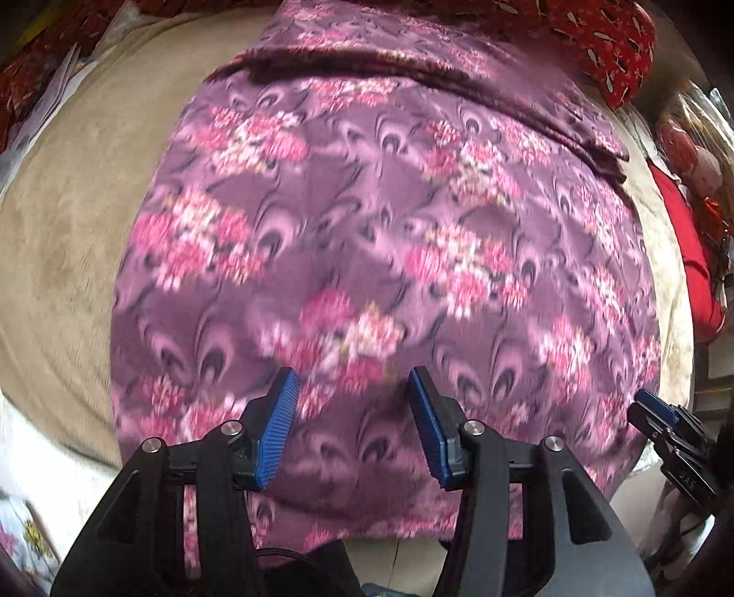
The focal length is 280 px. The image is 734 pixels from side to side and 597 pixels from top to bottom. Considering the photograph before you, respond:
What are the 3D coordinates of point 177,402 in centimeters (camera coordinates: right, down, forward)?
(-8.3, 4.6, 10.6)

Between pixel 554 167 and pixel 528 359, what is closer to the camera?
pixel 528 359

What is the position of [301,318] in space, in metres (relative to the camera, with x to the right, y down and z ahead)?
(-0.024, 0.007, 0.124)

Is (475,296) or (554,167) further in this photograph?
(554,167)

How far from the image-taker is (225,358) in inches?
4.48

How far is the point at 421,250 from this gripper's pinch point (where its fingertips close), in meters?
0.068

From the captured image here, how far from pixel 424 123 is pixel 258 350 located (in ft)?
0.561

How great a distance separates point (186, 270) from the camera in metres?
0.120

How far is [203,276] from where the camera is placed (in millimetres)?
121

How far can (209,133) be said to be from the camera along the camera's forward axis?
141mm

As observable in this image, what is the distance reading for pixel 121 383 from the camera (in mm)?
103

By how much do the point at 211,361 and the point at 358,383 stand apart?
0.066 meters

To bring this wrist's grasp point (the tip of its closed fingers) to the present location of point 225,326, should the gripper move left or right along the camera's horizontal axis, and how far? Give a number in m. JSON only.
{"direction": "left", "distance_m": 0.058}

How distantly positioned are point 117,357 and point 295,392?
9.9 centimetres

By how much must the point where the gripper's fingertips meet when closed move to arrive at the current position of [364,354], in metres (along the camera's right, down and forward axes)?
(0.004, -0.013, -0.012)

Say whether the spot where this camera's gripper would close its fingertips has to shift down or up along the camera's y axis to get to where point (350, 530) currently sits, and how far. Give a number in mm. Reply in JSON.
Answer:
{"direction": "down", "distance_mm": 77}

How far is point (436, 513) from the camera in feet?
0.362

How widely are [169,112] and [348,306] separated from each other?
0.218 metres

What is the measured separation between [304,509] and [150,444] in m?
0.080

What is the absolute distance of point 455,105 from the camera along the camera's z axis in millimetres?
169

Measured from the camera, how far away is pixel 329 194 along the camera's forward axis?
0.448ft

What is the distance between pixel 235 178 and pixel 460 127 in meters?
0.152

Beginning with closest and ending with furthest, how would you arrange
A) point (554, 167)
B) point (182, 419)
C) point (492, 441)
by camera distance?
point (492, 441)
point (182, 419)
point (554, 167)

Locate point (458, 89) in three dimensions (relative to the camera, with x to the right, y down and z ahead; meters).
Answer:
(0.085, -0.176, 0.174)

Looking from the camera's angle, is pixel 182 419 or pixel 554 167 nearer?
pixel 182 419

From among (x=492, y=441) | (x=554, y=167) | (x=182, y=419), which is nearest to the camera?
(x=492, y=441)

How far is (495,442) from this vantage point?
0.068 metres
